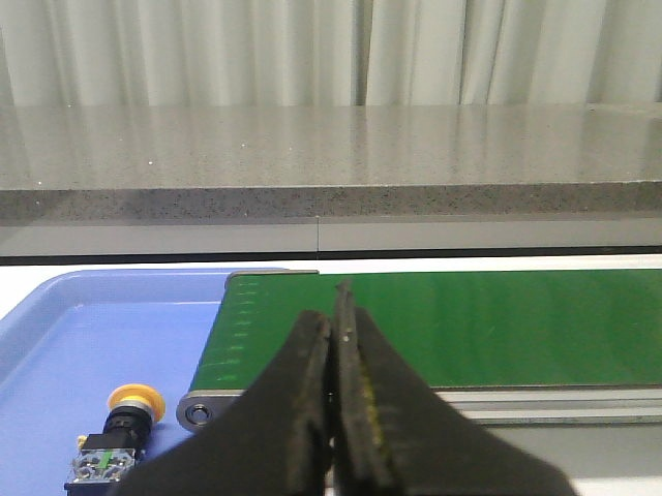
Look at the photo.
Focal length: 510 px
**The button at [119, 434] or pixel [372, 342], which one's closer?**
pixel [372, 342]

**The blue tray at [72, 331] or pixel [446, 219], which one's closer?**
blue tray at [72, 331]

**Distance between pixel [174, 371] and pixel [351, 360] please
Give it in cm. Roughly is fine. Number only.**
36

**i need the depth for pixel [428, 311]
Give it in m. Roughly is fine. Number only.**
0.38

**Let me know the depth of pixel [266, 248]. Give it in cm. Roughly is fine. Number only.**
60

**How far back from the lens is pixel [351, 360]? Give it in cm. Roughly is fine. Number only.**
9

